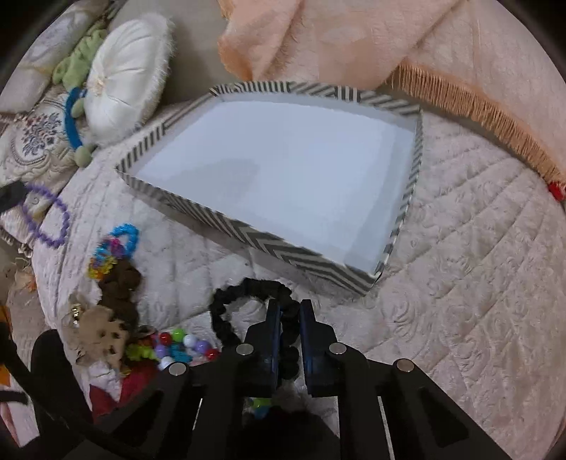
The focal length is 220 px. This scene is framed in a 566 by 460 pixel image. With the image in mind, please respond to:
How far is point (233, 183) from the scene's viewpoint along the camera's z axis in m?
0.193

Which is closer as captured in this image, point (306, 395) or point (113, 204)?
point (306, 395)

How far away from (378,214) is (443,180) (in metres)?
0.095

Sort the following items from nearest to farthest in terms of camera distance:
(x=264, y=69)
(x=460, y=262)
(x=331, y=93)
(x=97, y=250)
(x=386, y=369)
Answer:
(x=386, y=369) < (x=460, y=262) < (x=97, y=250) < (x=331, y=93) < (x=264, y=69)

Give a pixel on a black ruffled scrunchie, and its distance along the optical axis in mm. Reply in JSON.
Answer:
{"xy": [247, 288], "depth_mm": 138}

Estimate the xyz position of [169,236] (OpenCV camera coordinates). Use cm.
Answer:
(-10.5, -1.4, 18.0)

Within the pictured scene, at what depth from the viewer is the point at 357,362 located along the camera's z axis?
70 mm

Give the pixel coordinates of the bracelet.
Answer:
(53, 219)

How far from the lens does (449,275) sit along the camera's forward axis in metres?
0.124

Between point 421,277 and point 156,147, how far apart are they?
360 mm

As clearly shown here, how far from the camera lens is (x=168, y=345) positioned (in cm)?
11.6

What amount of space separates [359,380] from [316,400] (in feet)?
0.198

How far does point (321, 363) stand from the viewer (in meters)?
0.074

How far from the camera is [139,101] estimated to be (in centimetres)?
30.4

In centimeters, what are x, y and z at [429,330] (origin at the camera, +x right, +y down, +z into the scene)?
(9.2, 5.0, 11.0)

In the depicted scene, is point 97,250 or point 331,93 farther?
point 331,93

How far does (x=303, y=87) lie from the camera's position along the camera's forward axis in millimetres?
232

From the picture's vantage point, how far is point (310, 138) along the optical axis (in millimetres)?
211

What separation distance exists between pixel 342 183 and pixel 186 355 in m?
0.176
